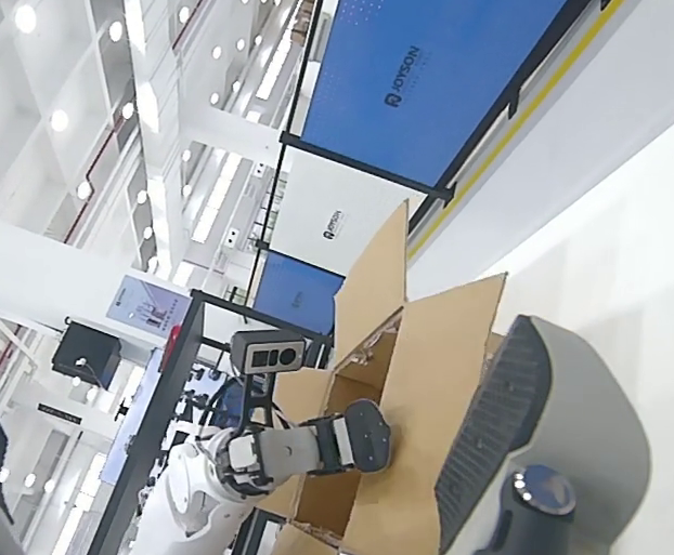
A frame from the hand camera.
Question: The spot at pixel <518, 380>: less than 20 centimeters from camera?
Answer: Yes

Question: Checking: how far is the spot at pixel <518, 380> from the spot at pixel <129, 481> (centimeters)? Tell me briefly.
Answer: Somewhere around 116.9 centimeters.

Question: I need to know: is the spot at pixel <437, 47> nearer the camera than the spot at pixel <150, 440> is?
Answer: No

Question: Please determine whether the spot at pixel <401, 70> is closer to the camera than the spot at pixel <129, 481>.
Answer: No

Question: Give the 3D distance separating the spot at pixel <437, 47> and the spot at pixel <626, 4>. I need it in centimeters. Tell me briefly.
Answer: Best guess: 85.7 centimeters.

